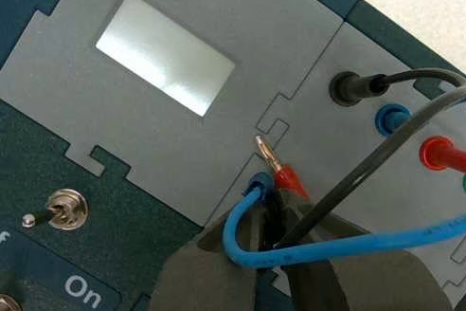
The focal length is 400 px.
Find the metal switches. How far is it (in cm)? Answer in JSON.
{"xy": [68, 210], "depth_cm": 15.7}
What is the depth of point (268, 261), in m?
0.09
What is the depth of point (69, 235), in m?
0.16
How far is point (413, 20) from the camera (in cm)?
24.1
